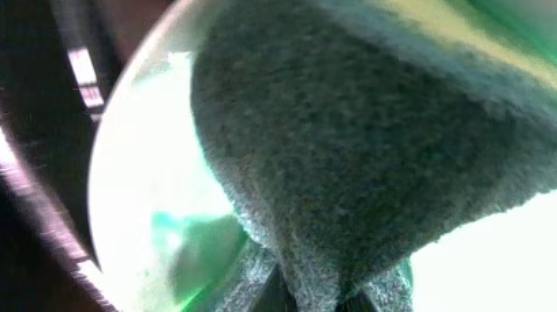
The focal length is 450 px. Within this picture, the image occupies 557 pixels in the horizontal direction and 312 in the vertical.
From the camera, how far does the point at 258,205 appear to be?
8.0 centimetres

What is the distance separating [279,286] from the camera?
81 millimetres

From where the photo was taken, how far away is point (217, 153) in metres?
0.081

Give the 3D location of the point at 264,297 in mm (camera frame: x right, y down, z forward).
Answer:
(-2, 24, 77)

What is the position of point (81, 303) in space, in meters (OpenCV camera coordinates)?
(-0.060, 0.045, 0.143)

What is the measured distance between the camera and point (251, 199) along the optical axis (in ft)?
0.266

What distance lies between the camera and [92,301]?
146mm

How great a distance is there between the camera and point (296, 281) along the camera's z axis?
0.254 ft

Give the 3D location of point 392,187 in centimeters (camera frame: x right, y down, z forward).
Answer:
(1.8, 0.5, 6.7)

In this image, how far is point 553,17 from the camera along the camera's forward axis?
67mm

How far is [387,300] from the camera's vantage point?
0.322ft

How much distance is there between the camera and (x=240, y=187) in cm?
8.2
